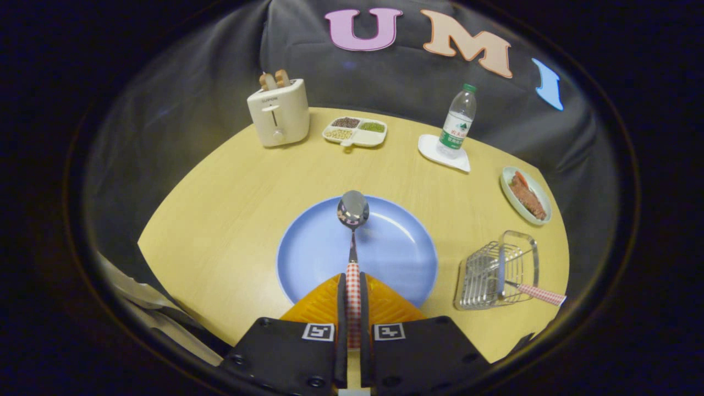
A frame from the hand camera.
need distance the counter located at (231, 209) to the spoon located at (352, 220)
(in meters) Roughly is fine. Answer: It's about 0.24 meters.
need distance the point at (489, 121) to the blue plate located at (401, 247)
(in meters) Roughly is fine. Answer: It's about 0.62 meters.
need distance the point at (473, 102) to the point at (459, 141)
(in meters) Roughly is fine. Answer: It's about 0.12 meters.
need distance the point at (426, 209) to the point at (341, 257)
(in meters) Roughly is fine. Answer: It's about 0.17 meters.
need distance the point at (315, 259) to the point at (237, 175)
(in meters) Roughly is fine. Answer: It's about 0.28 meters.
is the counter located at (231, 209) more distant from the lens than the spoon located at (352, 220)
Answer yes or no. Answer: Yes.
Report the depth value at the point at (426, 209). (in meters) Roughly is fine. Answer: Estimated at 0.30 meters.
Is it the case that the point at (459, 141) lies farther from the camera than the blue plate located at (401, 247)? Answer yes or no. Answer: Yes.
